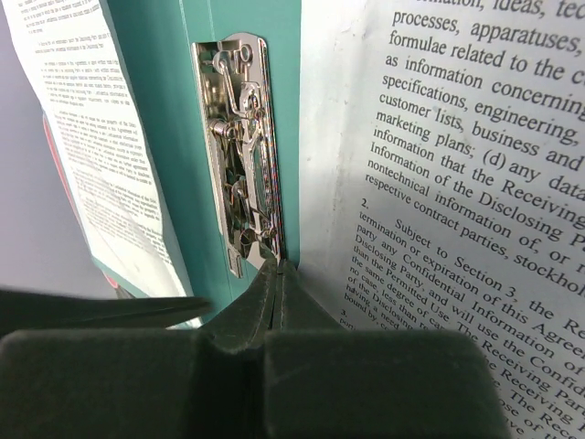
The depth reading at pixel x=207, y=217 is 19.0 centimetres.
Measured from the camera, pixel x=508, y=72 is 6.3 centimetres away.
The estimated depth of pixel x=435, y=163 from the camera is 8.1 centimetres.
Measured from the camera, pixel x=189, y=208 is 20.2 centimetres away.
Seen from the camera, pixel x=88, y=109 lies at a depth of 22.3 centimetres.
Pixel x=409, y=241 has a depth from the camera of 9.4 centimetres.
